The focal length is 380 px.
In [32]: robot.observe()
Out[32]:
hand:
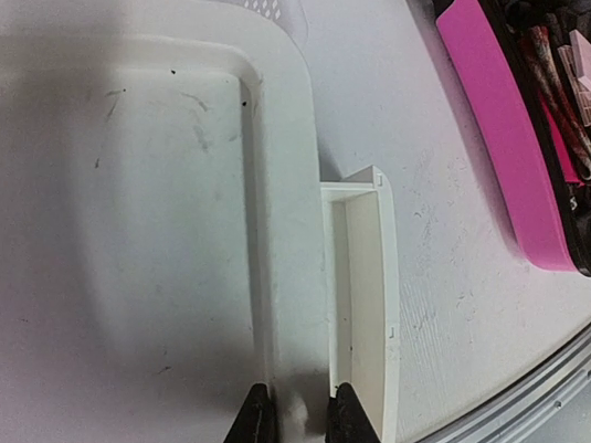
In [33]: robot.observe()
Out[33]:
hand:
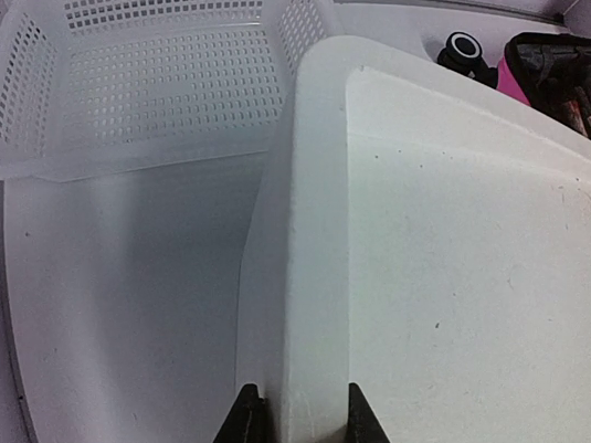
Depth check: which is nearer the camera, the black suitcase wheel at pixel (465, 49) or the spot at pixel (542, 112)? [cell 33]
spot at pixel (542, 112)
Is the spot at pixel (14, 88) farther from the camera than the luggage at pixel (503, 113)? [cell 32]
No.
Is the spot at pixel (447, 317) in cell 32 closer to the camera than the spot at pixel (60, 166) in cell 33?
No.
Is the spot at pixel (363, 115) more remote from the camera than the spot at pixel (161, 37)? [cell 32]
Yes.
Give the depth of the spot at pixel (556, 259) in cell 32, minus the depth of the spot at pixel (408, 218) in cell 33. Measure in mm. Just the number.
226
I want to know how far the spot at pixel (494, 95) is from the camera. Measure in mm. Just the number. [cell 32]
359
